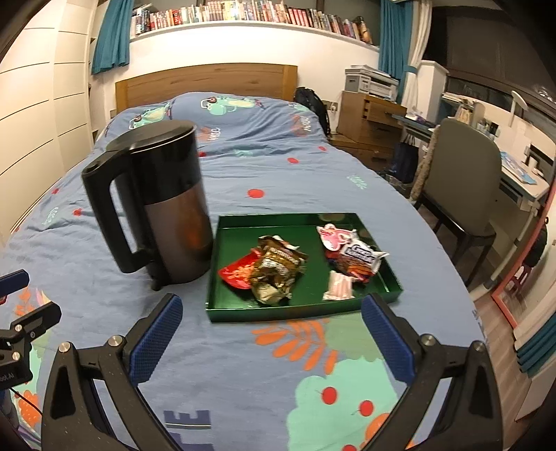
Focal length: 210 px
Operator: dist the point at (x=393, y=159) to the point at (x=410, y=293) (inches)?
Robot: Approx. 59 in.
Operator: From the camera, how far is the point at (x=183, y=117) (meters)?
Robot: Approx. 1.02 m.
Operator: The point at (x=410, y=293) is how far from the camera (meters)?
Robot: Approx. 0.31 m.
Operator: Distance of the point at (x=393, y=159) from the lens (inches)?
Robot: Approx. 57 in.
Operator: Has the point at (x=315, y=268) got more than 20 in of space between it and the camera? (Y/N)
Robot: N.
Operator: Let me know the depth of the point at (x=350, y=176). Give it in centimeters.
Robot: Approx. 70 cm.
